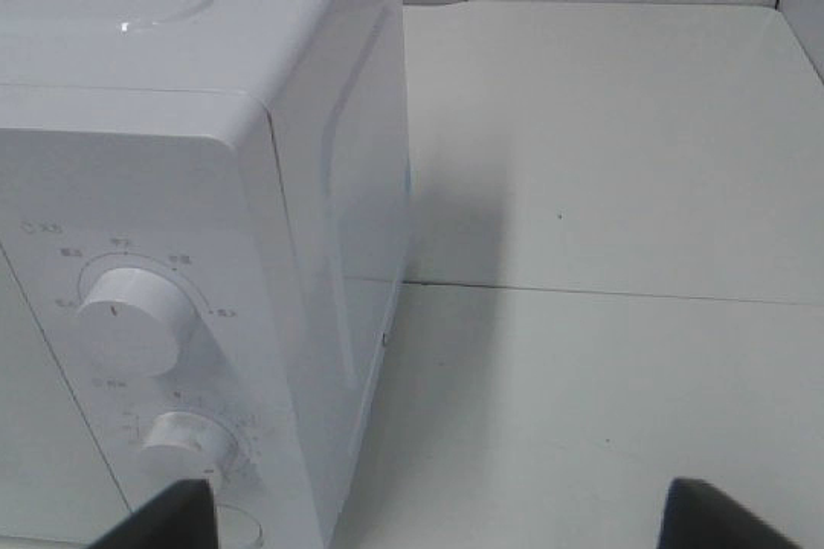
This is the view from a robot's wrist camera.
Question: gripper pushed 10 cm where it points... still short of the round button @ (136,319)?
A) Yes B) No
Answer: A

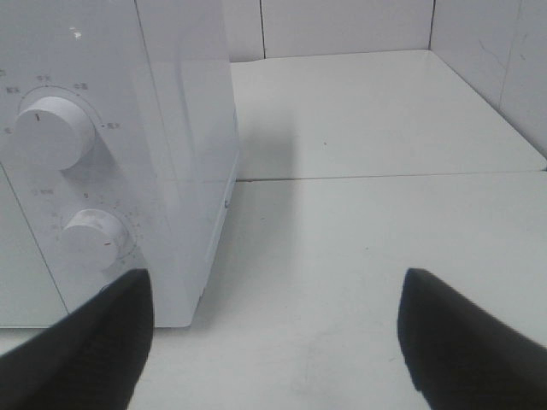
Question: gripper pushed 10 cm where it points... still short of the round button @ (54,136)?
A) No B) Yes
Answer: B

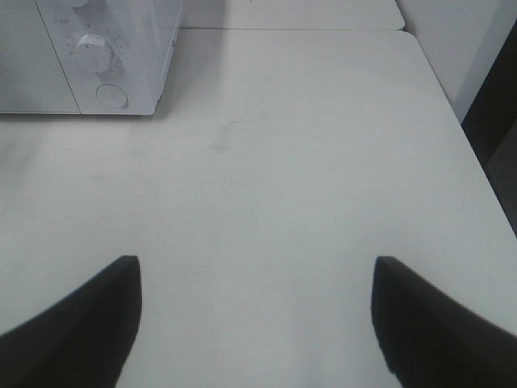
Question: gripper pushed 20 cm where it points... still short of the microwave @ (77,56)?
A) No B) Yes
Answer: B

